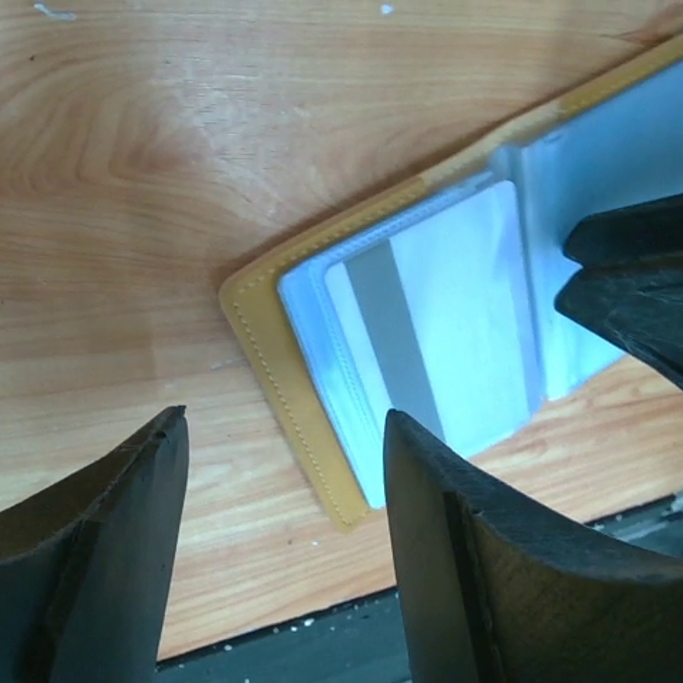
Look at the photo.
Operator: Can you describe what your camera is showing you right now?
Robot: I'm looking down at a wood-grain surface with an open tan holder lying on it, its edges stitched and its inside lined with pale blue plastic sleeves. A white card with a grey stripe is in one of the sleeves. Dark gripper fingers show at the bottom of the view, and more dark pointed tips reach in from the right.
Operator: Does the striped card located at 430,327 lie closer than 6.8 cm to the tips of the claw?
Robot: Yep
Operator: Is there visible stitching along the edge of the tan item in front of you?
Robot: Yes, there is.
